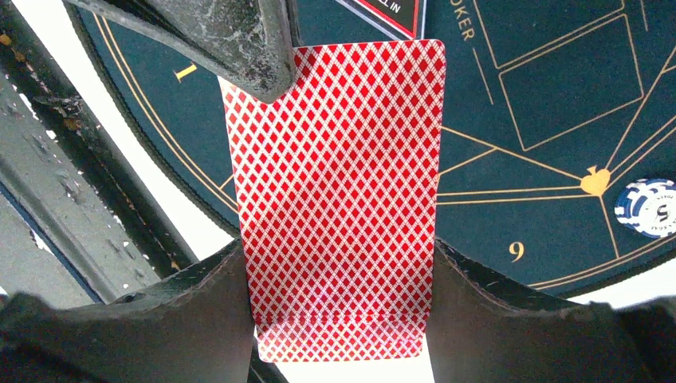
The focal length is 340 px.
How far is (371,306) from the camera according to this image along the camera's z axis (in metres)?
0.066

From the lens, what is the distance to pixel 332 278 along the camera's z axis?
11.6 cm

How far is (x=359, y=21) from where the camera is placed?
22.6cm

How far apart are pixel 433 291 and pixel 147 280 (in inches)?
10.28

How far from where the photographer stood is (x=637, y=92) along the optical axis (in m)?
0.240

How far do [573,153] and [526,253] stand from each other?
84 mm

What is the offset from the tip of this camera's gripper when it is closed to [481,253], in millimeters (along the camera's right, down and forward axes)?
(113, 31, 123)

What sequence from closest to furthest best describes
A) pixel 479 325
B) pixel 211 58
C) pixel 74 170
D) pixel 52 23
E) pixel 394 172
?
1. pixel 479 325
2. pixel 211 58
3. pixel 394 172
4. pixel 52 23
5. pixel 74 170

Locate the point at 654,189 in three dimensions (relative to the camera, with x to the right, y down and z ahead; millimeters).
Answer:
(228, -2, 247)

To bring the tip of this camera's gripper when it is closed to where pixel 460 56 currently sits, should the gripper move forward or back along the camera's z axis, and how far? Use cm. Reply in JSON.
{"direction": "forward", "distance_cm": 8.4}

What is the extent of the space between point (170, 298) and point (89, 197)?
0.250 m

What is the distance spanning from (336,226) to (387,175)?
2.3 cm

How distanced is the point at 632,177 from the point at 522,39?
0.137 m

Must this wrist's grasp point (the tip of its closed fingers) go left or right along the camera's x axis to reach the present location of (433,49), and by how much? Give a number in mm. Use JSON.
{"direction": "right", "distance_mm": 25}

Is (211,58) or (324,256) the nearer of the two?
(211,58)

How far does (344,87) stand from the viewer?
0.310 ft

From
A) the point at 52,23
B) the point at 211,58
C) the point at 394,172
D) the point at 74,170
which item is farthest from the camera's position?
the point at 74,170

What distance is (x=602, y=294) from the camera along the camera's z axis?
287 mm

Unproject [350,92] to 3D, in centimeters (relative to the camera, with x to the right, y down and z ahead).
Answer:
(0.3, -2.7, 9.5)

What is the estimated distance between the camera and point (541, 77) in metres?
0.237

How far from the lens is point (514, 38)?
0.755 feet

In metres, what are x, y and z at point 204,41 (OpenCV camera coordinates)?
(-0.032, -0.035, 0.080)

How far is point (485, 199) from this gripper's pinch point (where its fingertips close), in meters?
0.158

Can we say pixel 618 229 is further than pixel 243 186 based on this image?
Yes

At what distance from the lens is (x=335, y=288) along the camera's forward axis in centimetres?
11.7

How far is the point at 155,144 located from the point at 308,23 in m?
0.139
